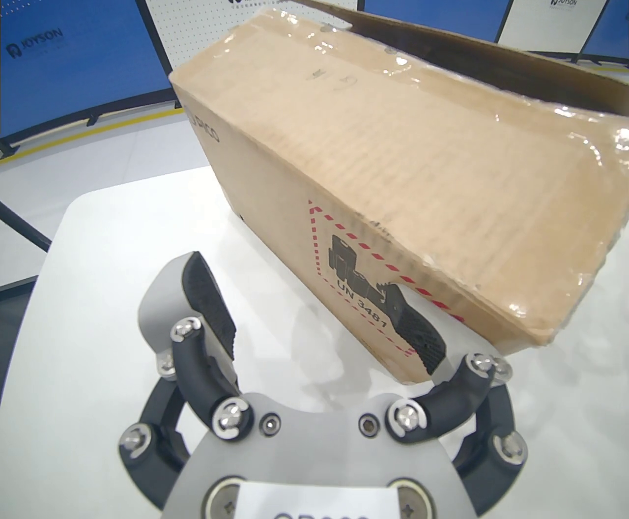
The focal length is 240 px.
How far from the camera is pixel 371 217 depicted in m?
0.104

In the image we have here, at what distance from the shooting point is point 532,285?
0.083 m

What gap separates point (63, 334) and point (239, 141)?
11.90 inches

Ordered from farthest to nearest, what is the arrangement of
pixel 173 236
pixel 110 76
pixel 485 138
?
pixel 110 76, pixel 173 236, pixel 485 138

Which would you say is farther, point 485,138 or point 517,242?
point 485,138

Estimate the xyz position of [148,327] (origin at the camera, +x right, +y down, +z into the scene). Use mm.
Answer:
(-63, 25, 84)

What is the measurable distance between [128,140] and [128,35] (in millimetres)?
686

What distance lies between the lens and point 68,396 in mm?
211

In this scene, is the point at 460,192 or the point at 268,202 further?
the point at 268,202

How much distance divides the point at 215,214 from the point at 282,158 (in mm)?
244

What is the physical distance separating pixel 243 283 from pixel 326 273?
5.12 inches

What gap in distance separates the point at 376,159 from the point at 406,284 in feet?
0.203

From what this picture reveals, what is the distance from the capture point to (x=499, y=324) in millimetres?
84

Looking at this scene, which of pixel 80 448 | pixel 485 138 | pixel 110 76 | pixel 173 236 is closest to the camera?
pixel 485 138

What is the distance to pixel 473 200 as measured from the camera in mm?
99

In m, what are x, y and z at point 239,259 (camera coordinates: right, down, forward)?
(-0.100, -0.001, 0.291)

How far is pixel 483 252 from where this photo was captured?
8.9 centimetres

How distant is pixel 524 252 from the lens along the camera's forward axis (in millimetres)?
86

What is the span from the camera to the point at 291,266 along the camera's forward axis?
260 mm

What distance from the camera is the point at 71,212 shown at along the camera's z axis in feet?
1.128

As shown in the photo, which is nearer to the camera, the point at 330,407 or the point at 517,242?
the point at 517,242

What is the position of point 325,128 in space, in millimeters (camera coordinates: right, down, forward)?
(3, -72, 127)

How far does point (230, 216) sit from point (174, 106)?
2.167 meters
